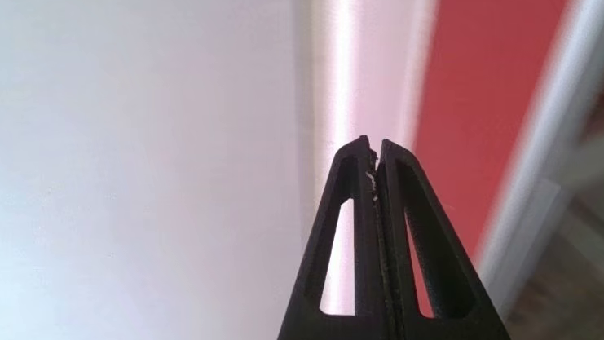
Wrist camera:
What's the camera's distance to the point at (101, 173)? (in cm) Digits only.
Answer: 54.6
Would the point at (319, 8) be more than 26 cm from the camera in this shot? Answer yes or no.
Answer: yes
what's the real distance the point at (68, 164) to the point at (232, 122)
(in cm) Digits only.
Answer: 16.8
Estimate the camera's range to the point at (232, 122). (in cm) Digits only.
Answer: 58.2
